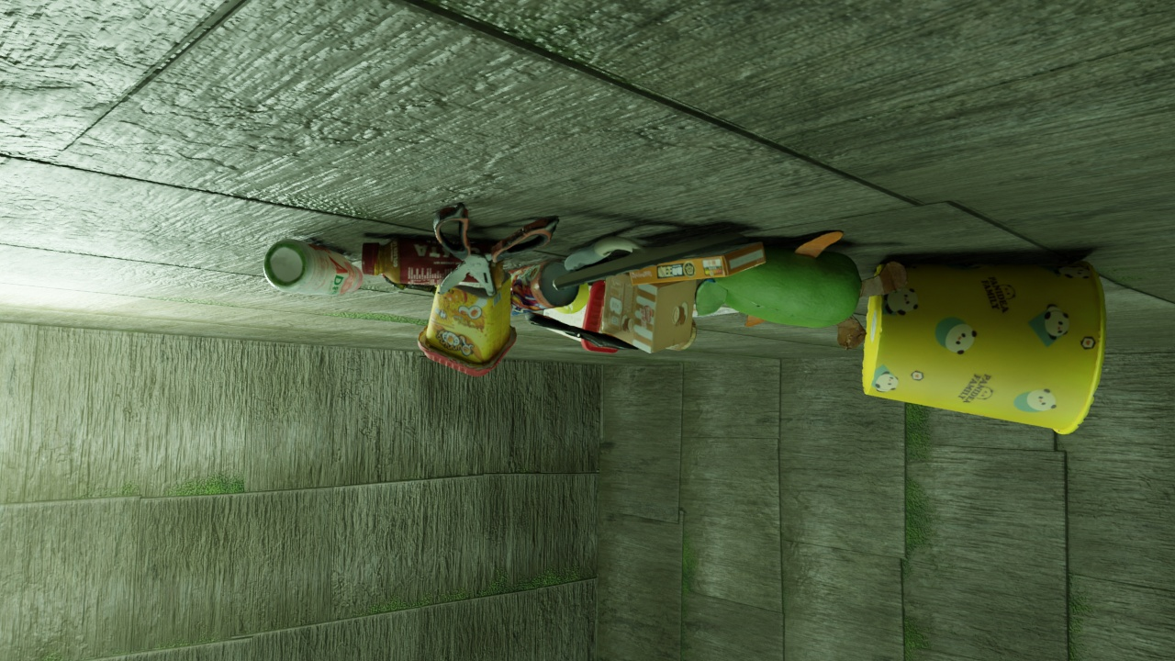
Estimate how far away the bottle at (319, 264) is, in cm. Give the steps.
Opposite edges: (263, 261), (363, 279)
True span: about 13.7 cm
Apparent span = sqrt((363 - 263)^2 + (279 - 261)^2) = 102 px
Focal length: about 840 px
Distance = focal length * true span / apparent span = 840 * 13.7 / 102 = 112.8 cm
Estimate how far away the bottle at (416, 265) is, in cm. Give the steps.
Opposite edges: (361, 254), (460, 262)
True span: about 12.5 cm
Apparent span = sqrt((460 - 361)^2 + (262 - 254)^2) = 99 px
Distance = focal length * true span / apparent span = 840 * 12.5 / 99 = 106.1 cm
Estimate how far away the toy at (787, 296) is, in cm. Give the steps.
Opposite edges: (695, 313), (906, 274)
True span: about 26.8 cm
Apparent span = sqrt((906 - 695)^2 + (313 - 274)^2) = 215 px
Distance = focal length * true span / apparent span = 840 * 26.8 / 215 = 104.7 cm
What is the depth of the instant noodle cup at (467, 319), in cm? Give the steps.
Opposite edges: (496, 264), (495, 365)
True span: about 13.7 cm
Apparent span = sqrt((496 - 495)^2 + (365 - 264)^2) = 101 px
Distance = focal length * true span / apparent span = 840 * 13.7 / 101 = 113.9 cm
